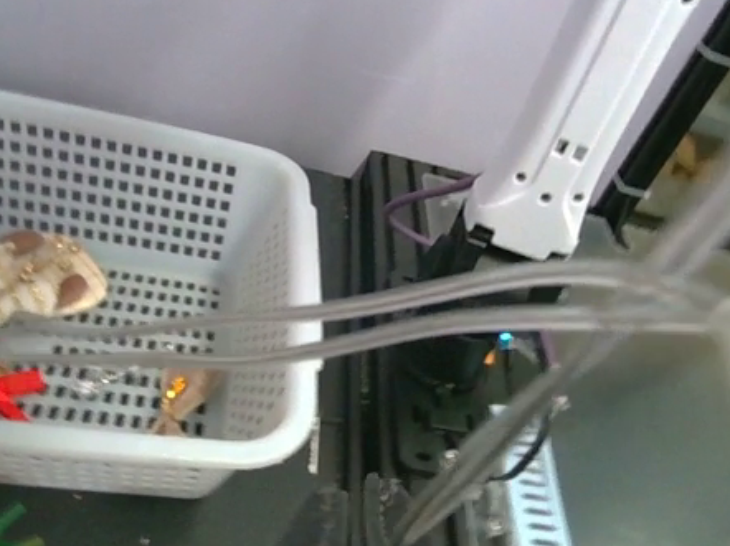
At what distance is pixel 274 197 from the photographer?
0.464 m

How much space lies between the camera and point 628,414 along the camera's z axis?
530 mm

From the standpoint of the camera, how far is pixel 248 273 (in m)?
0.465

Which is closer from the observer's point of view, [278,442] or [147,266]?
[278,442]

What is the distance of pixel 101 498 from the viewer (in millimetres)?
353

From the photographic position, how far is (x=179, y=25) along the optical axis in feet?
2.090

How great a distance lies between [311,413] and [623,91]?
227 mm

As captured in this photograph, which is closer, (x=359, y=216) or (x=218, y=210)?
(x=218, y=210)

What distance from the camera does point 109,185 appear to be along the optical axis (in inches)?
18.30

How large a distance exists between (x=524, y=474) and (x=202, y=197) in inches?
11.99

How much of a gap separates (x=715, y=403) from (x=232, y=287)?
0.435 meters

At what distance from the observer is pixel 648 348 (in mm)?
605

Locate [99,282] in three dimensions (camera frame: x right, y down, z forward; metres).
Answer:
(-0.185, 0.007, 0.449)

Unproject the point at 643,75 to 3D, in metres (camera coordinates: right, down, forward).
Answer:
(0.141, -0.100, 0.331)

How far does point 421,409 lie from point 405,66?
14.77 inches

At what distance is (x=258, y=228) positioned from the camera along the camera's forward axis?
18.57 inches

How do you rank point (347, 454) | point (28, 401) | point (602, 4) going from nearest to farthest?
point (602, 4)
point (28, 401)
point (347, 454)

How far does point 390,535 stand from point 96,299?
0.413m

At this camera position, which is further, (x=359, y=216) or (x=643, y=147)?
(x=643, y=147)

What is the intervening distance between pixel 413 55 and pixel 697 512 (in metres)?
0.482

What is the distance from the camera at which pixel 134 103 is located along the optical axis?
68.8cm

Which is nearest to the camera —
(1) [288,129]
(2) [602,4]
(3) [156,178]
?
(2) [602,4]

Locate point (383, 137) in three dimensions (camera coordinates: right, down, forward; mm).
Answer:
(20, -149, 721)
